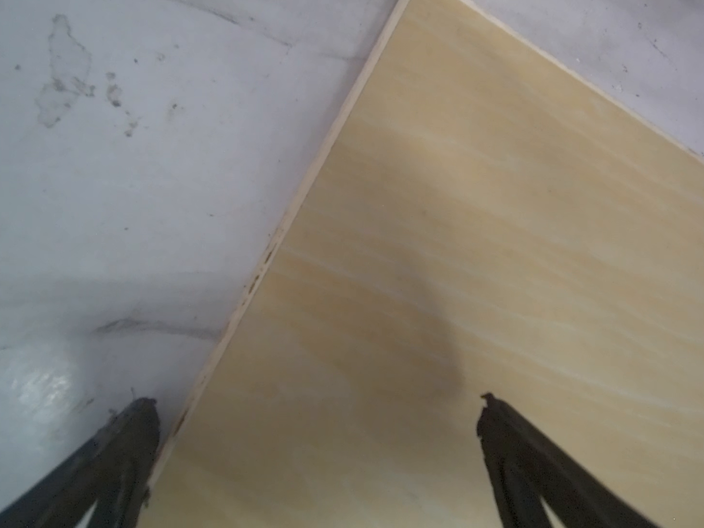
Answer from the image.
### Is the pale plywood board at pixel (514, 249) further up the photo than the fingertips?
Yes.

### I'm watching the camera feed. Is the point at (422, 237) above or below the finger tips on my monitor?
The point at (422, 237) appears above the finger tips in the photo.

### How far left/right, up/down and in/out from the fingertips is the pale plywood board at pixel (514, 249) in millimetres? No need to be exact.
Approximately 74 mm right, 25 mm up and 50 mm forward.

